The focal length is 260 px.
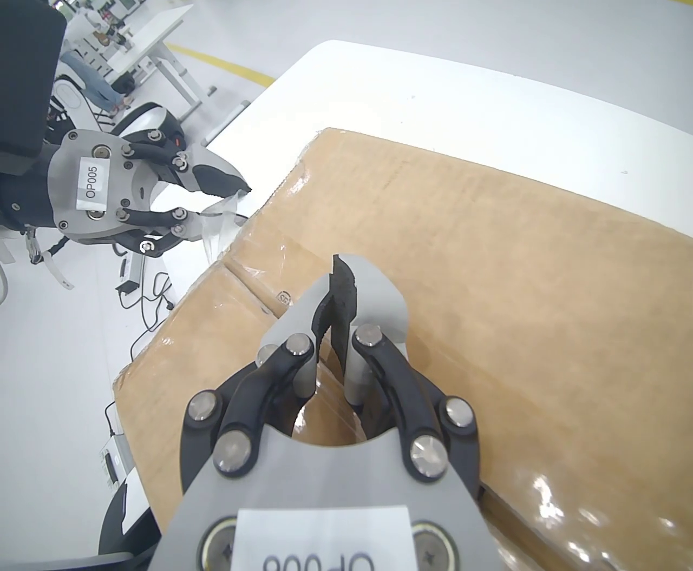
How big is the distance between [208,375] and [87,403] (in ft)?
5.863

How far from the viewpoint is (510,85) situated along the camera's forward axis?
0.323 meters

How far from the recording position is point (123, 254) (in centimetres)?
165.2

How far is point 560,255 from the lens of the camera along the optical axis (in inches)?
3.80

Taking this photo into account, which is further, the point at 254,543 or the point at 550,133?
the point at 550,133

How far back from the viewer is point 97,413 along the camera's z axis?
48.70 inches

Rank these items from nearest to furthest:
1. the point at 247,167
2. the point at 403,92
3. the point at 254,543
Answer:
1. the point at 254,543
2. the point at 403,92
3. the point at 247,167

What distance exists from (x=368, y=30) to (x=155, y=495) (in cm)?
231.9

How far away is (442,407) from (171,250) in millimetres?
549

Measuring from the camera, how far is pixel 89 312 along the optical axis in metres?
1.587

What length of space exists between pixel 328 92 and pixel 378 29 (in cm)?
169.3

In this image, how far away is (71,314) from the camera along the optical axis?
65.60 inches

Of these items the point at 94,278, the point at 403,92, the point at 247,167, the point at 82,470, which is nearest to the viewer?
the point at 403,92

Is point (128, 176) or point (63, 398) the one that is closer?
point (128, 176)

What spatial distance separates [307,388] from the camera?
0.289ft

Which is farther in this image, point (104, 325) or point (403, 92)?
point (104, 325)

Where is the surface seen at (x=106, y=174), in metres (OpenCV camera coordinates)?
(-0.148, -0.067, 0.161)

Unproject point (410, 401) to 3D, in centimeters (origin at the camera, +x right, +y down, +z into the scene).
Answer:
(2.0, 3.3, 6.7)

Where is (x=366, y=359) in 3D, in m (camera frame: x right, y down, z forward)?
(0.010, 0.026, 0.082)

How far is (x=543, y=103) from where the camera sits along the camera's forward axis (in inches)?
11.60

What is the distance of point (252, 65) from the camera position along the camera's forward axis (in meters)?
2.007

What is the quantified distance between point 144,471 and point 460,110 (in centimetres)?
48.3

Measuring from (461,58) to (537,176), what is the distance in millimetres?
1429
